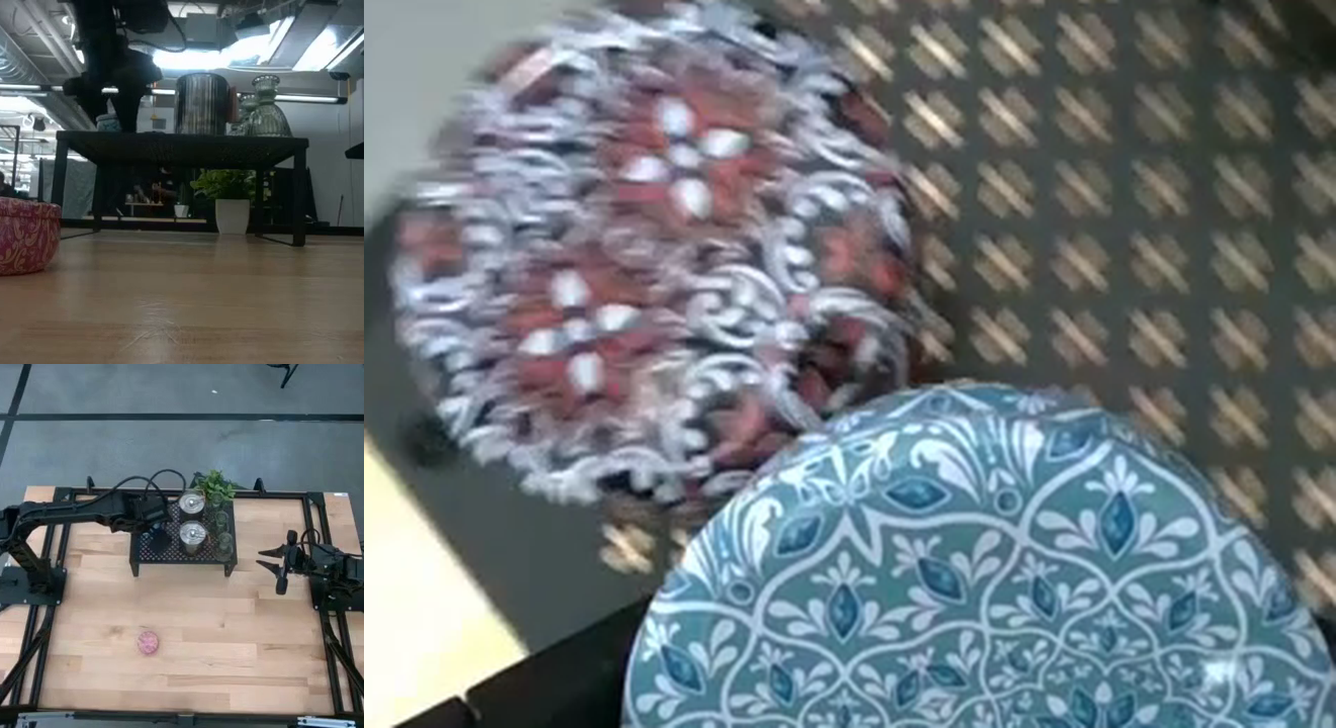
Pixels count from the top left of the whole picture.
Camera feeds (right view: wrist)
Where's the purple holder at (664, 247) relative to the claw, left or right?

Left

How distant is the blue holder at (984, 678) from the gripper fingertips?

0.034 m

